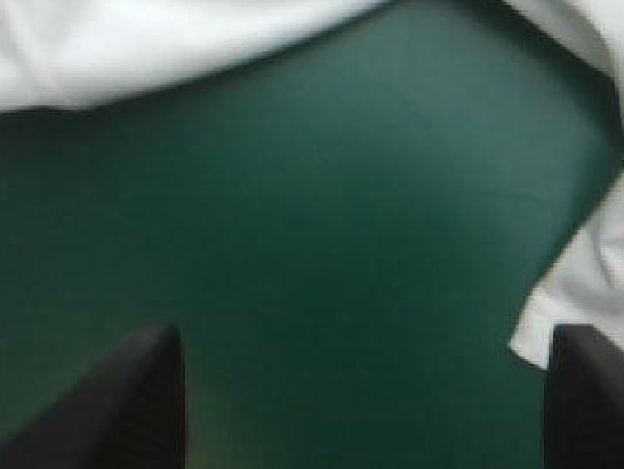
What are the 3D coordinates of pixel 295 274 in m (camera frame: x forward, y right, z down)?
(0.294, -0.005, 0.013)

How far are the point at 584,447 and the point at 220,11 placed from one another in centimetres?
21.7

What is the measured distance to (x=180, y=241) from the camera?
0.298 metres

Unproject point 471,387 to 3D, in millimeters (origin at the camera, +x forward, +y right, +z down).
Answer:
(290, 53, 51)

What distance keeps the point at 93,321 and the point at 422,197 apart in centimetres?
12.0

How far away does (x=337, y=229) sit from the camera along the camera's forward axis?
0.291m

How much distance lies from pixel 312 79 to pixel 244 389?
0.353 ft

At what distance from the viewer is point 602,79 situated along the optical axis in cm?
27.8

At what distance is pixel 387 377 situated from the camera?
29.3 cm

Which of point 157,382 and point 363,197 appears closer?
point 157,382

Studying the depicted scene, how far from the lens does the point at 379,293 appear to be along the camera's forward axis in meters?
0.291

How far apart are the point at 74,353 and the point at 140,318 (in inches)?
1.02

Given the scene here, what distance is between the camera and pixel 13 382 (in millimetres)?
308

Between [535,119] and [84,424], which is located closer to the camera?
[84,424]

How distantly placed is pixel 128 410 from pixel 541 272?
210mm

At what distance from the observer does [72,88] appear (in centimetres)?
28.0

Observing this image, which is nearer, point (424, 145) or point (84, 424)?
point (84, 424)

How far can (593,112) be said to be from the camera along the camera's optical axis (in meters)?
0.279

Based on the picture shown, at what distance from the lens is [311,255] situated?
293 millimetres

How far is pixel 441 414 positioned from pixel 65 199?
147 millimetres

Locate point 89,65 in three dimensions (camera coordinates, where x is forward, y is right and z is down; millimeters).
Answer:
(279, -71, -55)
